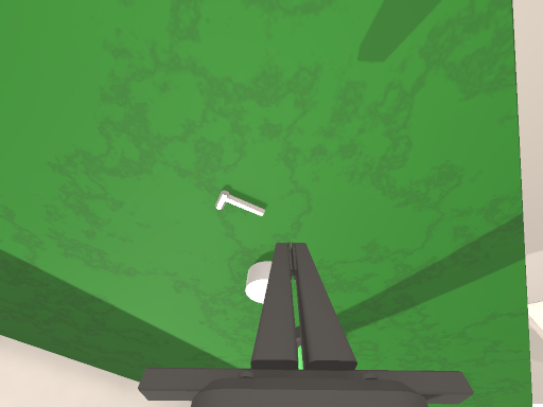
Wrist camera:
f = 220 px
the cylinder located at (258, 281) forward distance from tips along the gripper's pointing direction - 6.8 cm.
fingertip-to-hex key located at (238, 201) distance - 9.6 cm.
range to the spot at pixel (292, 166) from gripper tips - 8.7 cm.
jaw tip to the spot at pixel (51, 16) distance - 20.2 cm.
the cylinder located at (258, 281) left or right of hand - Left.
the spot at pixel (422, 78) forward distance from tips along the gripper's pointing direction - 8.1 cm.
